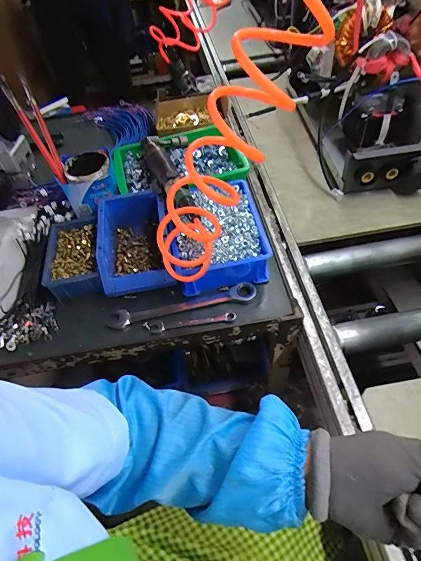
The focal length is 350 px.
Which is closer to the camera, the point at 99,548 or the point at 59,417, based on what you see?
the point at 99,548

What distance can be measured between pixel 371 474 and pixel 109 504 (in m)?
0.229

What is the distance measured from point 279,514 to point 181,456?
9.3 centimetres

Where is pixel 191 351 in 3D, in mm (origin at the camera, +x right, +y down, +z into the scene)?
(-52, 191, 949)

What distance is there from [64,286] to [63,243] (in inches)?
4.10

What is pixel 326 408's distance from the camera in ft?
1.592

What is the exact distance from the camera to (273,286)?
56.8 cm

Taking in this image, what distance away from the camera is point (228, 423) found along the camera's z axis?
32.6 cm

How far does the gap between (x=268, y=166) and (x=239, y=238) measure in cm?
32.6

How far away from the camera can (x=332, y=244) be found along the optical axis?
64.2 centimetres

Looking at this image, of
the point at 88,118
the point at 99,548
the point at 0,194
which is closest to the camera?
the point at 99,548

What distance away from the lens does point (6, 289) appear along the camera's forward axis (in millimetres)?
601

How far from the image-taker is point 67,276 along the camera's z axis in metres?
0.567

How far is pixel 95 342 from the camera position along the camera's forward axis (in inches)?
20.99

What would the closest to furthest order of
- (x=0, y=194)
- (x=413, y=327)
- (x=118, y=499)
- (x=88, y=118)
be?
1. (x=118, y=499)
2. (x=413, y=327)
3. (x=0, y=194)
4. (x=88, y=118)

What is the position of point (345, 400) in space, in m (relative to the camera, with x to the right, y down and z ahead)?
(0.179, 0.159, 0.466)

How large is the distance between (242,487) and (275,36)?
1.222 feet

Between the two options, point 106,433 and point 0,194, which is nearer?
point 106,433

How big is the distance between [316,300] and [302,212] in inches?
8.00

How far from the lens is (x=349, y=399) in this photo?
0.461m

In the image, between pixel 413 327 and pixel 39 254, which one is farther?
pixel 39 254

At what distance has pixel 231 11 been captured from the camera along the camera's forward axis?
1321 millimetres

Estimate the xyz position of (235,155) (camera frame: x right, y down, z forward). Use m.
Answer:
(0.049, -0.249, 0.704)
